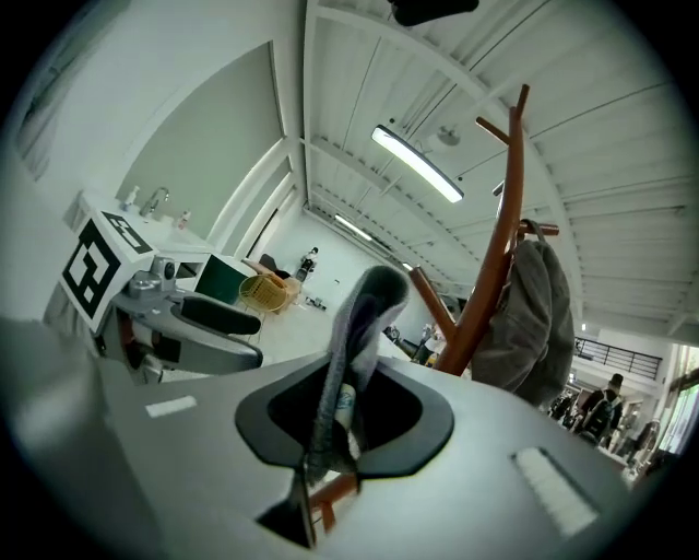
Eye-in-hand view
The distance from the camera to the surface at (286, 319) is 289.1 centimetres.
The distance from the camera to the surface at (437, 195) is 204.1 centimetres.
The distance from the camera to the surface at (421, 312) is 487.8 centimetres.
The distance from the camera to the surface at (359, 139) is 185.7 centimetres.
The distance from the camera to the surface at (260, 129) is 147.1 centimetres.
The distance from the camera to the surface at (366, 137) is 176.6 centimetres.
